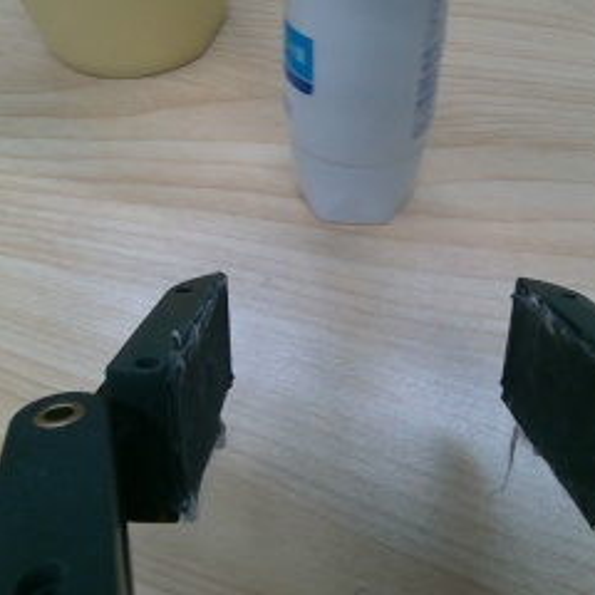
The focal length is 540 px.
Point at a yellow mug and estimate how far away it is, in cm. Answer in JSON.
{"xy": [115, 38], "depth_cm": 18.2}
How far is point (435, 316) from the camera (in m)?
0.140
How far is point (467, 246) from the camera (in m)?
0.152
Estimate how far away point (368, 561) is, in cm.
11.0
